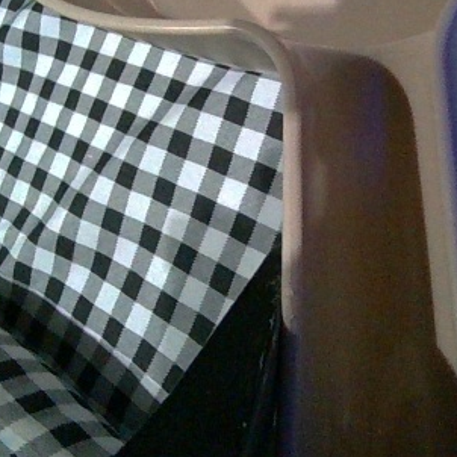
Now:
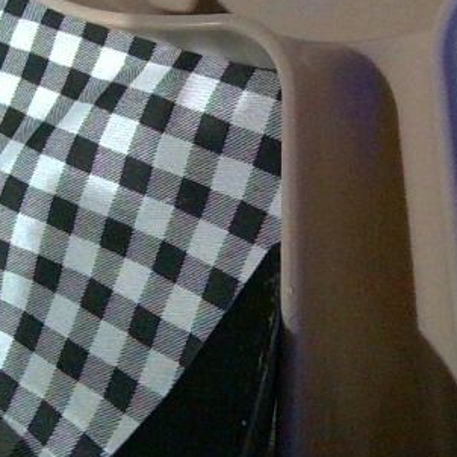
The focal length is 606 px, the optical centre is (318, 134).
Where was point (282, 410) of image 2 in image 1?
on the gripper
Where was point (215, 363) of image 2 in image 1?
on the gripper
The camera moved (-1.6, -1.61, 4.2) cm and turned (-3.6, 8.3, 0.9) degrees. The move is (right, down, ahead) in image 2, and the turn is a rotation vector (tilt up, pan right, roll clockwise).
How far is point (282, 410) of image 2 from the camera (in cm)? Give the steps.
In image 1: it moves with the camera, so can't triangulate
Estimated depth ≈ 7.7 cm
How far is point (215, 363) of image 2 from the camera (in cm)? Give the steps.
In image 1: it moves with the camera, so can't triangulate
Estimated depth ≈ 7.2 cm
